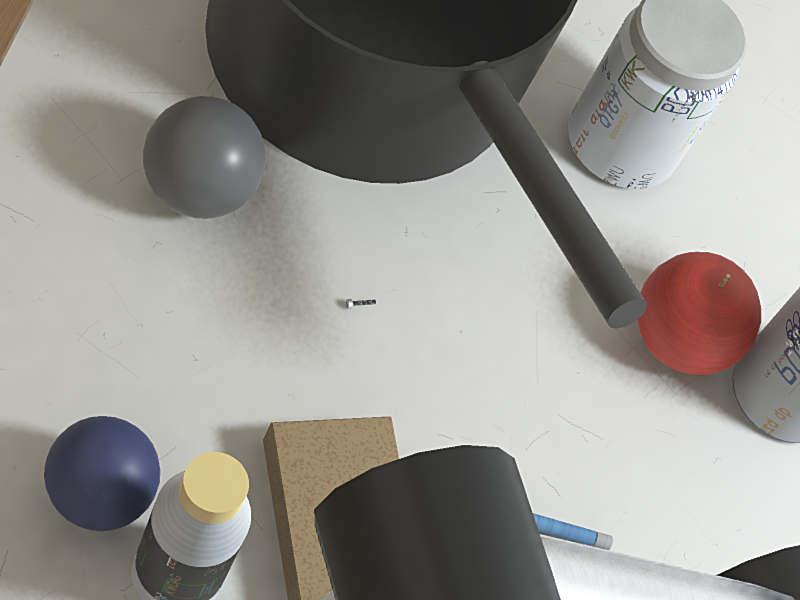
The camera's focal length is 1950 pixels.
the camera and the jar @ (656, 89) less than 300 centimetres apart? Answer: Yes
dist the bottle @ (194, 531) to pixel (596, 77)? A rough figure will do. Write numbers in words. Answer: Forty centimetres
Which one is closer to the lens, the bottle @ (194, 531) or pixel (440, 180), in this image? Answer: The bottle @ (194, 531)
